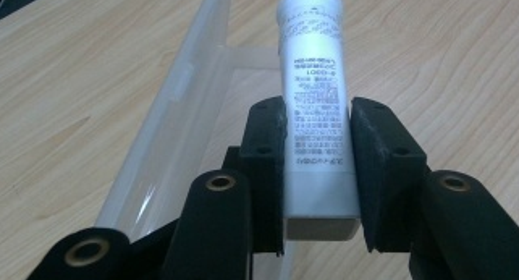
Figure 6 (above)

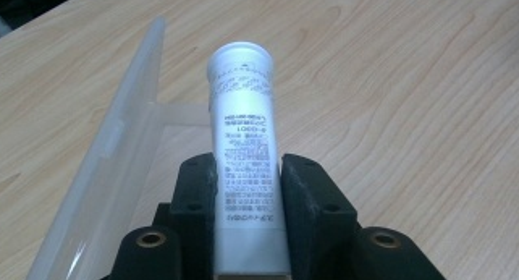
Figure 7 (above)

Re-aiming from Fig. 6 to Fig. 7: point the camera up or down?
up
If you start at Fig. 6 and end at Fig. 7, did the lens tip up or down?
up
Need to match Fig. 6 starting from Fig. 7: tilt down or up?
down
